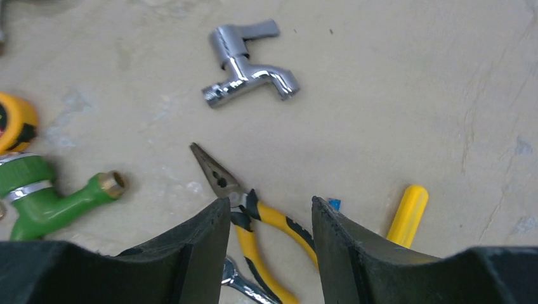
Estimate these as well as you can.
How much distance separates the camera from the wrench at pixel (x=234, y=281)?
[A] 34 cm
[B] 49 cm
[C] 71 cm
[D] 23 cm
Answer: [D] 23 cm
how far is the wrench at pixel (x=234, y=281) off the gripper centerline, left or right?
[A] right by 3 cm
[B] left by 3 cm
Answer: [B] left by 3 cm
